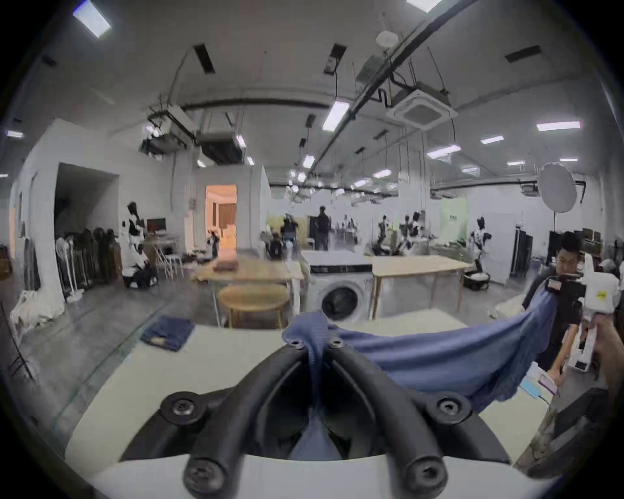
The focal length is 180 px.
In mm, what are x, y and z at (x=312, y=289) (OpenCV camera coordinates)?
(4, 324, 1505)

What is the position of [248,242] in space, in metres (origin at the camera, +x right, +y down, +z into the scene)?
(-2.167, -0.268, 6.048)

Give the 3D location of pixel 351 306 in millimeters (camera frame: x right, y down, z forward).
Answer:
(359, 522, 1639)

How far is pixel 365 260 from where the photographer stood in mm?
1637

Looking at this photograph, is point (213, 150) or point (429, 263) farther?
point (213, 150)

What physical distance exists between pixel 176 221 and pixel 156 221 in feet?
2.942

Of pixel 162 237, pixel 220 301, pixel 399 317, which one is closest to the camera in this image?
pixel 399 317

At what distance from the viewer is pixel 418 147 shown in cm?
572.2

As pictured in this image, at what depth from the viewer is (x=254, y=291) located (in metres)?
1.908

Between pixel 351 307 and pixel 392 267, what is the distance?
64.8 cm

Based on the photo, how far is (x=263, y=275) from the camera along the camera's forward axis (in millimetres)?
1502

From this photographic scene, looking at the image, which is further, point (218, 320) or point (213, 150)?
point (213, 150)

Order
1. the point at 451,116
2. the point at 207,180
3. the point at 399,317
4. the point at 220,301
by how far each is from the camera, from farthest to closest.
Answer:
the point at 207,180
the point at 451,116
the point at 220,301
the point at 399,317

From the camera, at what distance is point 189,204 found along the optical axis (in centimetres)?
502.4

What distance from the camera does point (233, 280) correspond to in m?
1.397

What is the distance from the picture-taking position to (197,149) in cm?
486.5

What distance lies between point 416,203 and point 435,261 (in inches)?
186.72

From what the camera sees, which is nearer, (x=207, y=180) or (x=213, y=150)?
(x=213, y=150)

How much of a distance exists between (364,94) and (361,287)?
352.3cm

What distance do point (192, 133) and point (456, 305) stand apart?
24.159 feet

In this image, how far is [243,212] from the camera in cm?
587.1

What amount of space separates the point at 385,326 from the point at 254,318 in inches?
62.98

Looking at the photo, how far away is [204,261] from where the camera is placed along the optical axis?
3.337 metres
